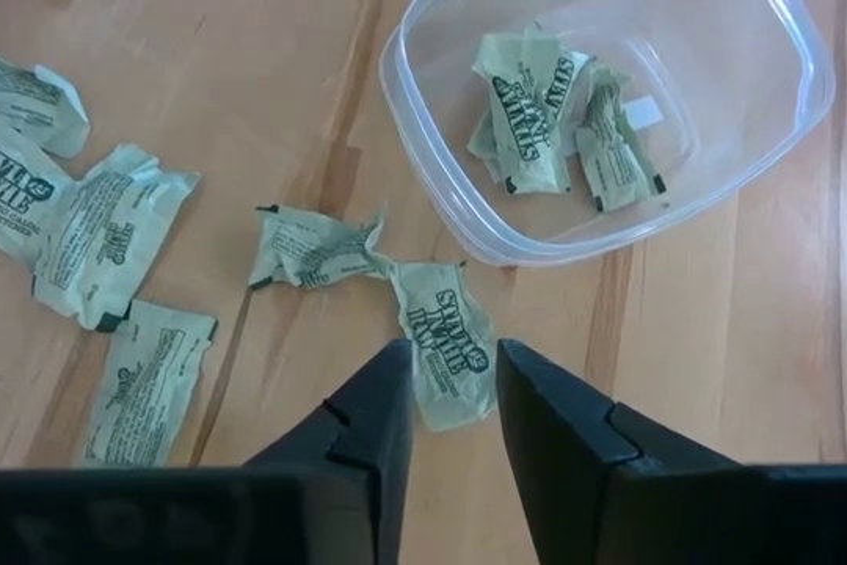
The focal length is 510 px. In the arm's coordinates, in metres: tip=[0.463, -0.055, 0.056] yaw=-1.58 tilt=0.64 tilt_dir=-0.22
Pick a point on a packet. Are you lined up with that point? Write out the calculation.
Packet: at (446, 353)
Going straight down, the gripper lands at: (422, 384)
Error right in the image ≈ 0.008 m
Error up in the image ≈ 0.010 m
Image right, in the arm's axes = (cos(yaw), sin(yaw)) = (cos(-1.58), sin(-1.58)) = (-0.009, -1.000)
Image up, in the arm's axes = (-sin(yaw), cos(yaw)) = (1.000, -0.009)
Move = error right × image right + error up × image up = 0.008 × (-0.009, -1.000) + 0.010 × (1.000, -0.009) = (0.010, -0.008) m
Target = tip + move = (0.463, -0.055) + (0.010, -0.008) = (0.473, -0.063) m
Distance to move = √(0.010² + (-0.008)²) = 0.013 m
Lined up (within 0.02 m)? 0.013 < 0.02, so yes
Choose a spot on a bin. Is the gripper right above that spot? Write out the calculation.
Bin: at (734, 118)
Going straight down, the gripper lands at: (422, 384)
Error right in the image ≈ 0.134 m
Error up in the image ≈ 0.112 m
Image right, in the arm's axes = (cos(yaw), sin(yaw)) = (cos(-1.58), sin(-1.58)) = (-0.009, -1.000)
Image up, in the arm's axes = (-sin(yaw), cos(yaw)) = (1.000, -0.009)
Move = error right × image right + error up × image up = 0.134 × (-0.009, -1.000) + 0.112 × (1.000, -0.009) = (0.111, -0.135) m
Target = tip + move = (0.463, -0.055) + (0.111, -0.135) = (0.574, -0.190) m
Distance to move = √(0.111² + (-0.135)²) = 0.175 m
Lined up (within 0.02 m)? 0.175 ≥ 0.02, so no
